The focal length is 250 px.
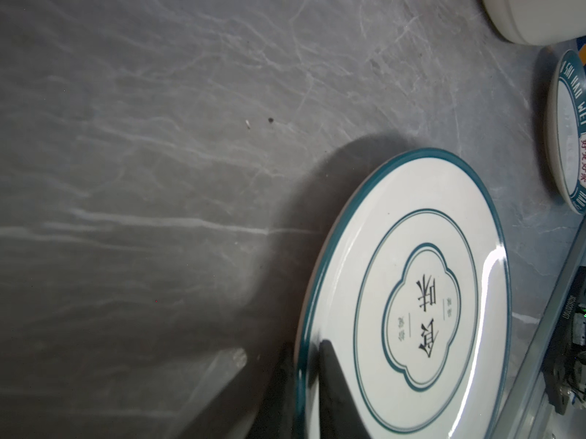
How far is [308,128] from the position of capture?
0.109 m

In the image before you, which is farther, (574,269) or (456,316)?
(574,269)

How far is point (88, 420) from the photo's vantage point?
73mm

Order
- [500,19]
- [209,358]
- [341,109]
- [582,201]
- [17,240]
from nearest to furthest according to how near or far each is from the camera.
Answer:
1. [17,240]
2. [209,358]
3. [341,109]
4. [500,19]
5. [582,201]

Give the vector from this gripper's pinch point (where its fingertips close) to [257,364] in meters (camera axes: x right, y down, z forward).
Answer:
(-0.018, 0.003, 0.002)

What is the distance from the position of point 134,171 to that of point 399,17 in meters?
0.161

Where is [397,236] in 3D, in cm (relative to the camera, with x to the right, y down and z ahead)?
(5.3, 0.8, 12.2)

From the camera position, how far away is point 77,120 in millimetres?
72

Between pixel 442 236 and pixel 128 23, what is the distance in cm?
16.7

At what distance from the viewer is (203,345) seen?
87 millimetres

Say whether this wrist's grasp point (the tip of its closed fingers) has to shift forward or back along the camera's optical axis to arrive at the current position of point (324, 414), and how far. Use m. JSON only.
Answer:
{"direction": "back", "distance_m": 0.027}

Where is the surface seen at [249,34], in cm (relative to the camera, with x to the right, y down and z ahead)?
(-1.7, -6.7, 9.6)

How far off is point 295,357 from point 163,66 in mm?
100

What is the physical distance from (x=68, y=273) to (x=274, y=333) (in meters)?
0.068

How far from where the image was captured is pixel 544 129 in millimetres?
260

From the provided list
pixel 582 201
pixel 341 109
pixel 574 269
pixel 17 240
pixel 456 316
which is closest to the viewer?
pixel 17 240

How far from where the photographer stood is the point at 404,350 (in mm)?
128

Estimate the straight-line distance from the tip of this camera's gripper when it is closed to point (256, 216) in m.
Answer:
0.054

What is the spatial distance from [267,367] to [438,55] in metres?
0.204

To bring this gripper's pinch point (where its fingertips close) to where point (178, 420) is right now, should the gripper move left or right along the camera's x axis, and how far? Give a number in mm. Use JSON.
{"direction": "left", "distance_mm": 42}

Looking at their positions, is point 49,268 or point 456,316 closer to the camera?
point 49,268

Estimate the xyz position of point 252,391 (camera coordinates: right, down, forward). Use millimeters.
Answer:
(-15, 61, 96)

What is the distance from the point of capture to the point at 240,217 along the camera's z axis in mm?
94

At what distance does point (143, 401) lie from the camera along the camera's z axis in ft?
0.259

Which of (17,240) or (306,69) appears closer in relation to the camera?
(17,240)

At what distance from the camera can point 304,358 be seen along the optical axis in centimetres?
8.5

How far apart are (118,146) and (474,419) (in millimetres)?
241
